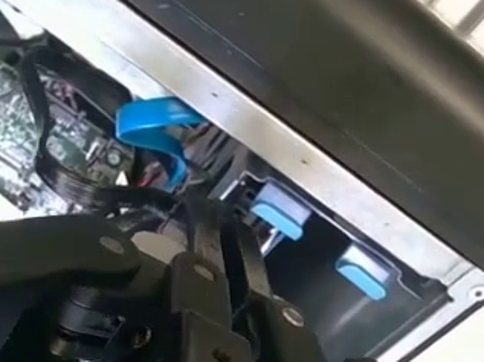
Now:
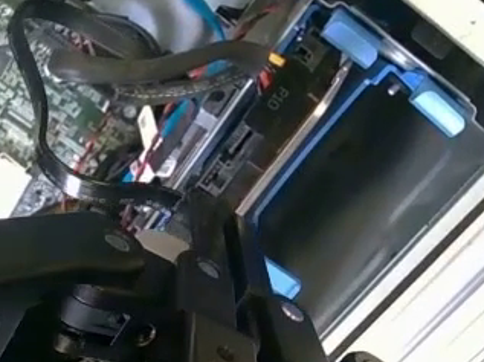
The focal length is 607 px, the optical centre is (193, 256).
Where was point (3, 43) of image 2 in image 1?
out of view
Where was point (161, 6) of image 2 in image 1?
hidden
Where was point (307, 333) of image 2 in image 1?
on the gripper
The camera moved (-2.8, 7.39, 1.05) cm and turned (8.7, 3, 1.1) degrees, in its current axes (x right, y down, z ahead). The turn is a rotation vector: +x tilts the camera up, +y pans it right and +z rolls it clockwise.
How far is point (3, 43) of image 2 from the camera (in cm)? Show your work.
In image 1: out of view, so can't triangulate
Depth by eye ≈ 31.2 cm
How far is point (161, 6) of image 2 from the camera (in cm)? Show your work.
In image 1: hidden, so can't triangulate
Depth by eye ≈ 30.5 cm
